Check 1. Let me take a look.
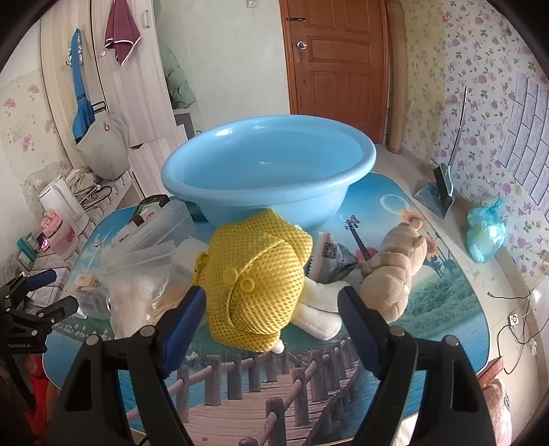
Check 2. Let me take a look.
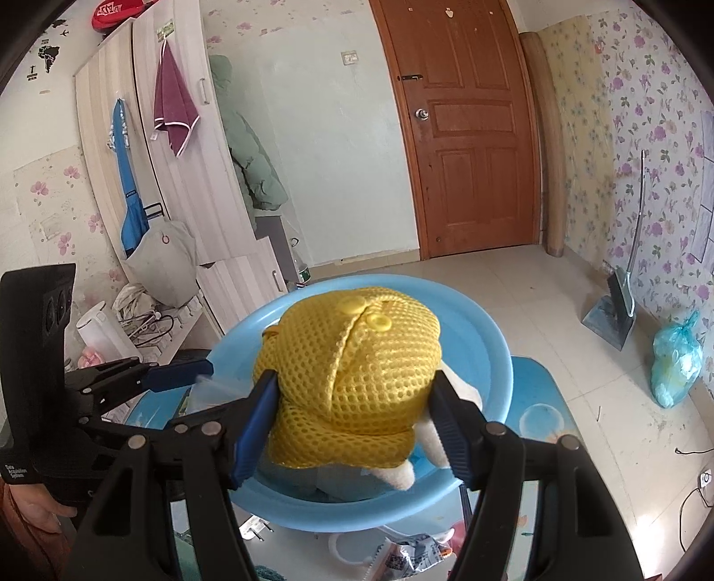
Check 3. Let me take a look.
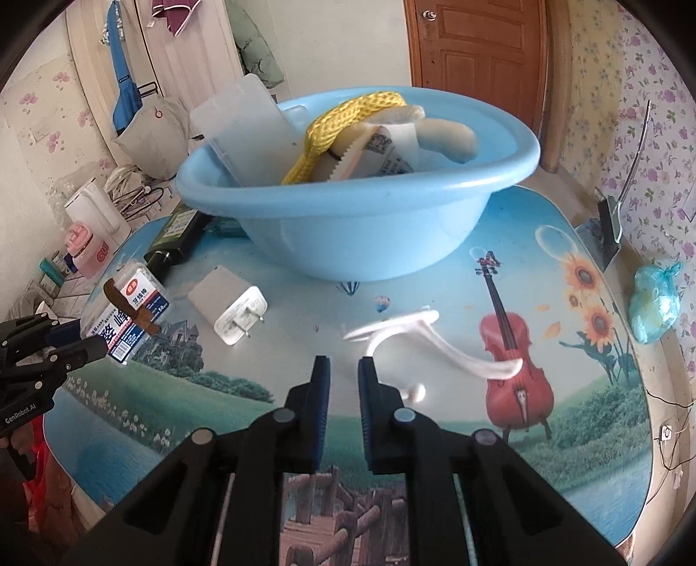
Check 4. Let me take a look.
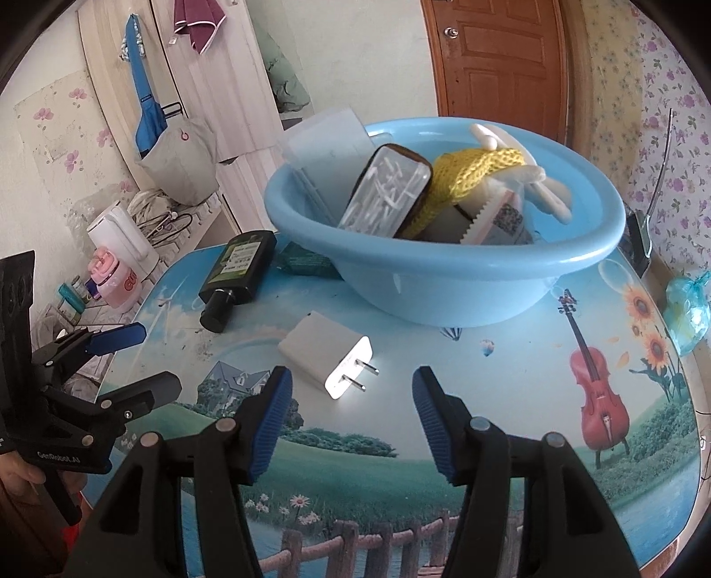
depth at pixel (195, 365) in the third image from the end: 17.9 cm
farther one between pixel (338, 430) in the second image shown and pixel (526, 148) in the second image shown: pixel (526, 148) in the second image shown
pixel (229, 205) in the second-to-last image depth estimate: 9.2 cm
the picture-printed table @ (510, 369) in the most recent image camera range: 14.4 cm
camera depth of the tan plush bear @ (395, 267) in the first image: 14.6 cm
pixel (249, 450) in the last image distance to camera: 6.7 cm
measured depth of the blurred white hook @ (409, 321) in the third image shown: 15.3 cm
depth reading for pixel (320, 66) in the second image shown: 103.0 cm
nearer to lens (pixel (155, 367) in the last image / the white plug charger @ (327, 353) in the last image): the white plug charger @ (327, 353) in the last image
